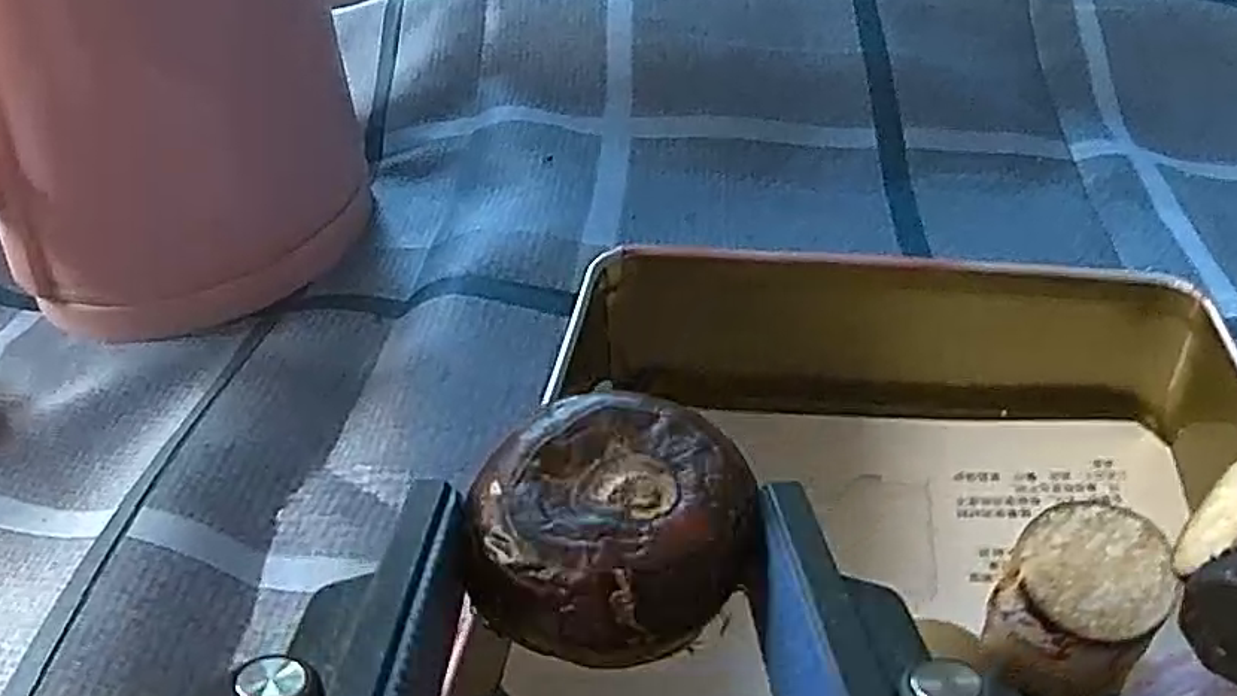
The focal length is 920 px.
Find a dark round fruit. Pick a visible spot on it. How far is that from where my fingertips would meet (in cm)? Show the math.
Where the fingertips would meet: pixel (595, 509), depth ≈ 13.1 cm
Dark round fruit: pixel (608, 517), depth ≈ 10.8 cm
Forward = object depth - fingertip depth = 10.8 - 13.1 = -2.3 cm
Right of the fingertips ≈ 0.2 cm
Down from the fingertips ≈ -0.5 cm
Total distance = sqrt(forward^2 + right^2 + down^2) = sqrt((-2.3)^2 + 0.2^2 + (-0.5)^2) = 2.4 cm
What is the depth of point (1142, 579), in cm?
13.8
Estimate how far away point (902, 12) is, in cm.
35.9
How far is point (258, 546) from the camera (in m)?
0.195
